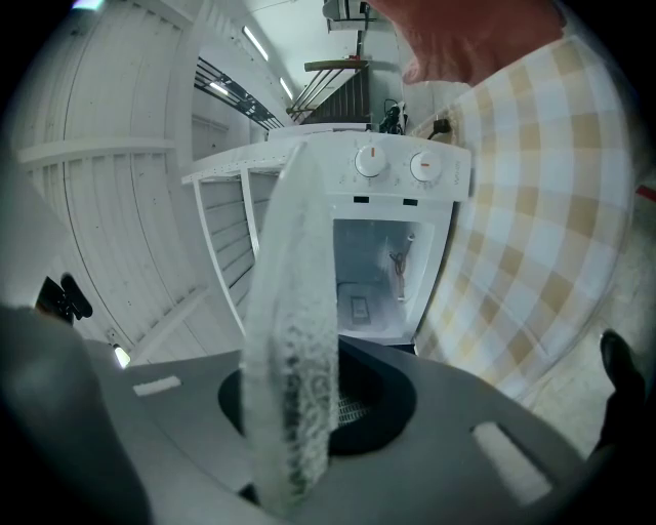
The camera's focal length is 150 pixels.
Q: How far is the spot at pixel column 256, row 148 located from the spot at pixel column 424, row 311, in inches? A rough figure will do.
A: Roughly 59 in.
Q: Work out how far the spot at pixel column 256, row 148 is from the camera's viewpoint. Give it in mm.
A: Roughly 1036 mm.
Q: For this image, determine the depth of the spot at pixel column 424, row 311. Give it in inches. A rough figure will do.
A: Roughly 13 in.
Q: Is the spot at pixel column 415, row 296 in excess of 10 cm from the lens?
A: Yes.
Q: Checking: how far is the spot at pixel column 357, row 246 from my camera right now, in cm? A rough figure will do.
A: Roughly 54 cm.
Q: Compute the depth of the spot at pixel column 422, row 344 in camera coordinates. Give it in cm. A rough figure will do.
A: Roughly 31 cm.
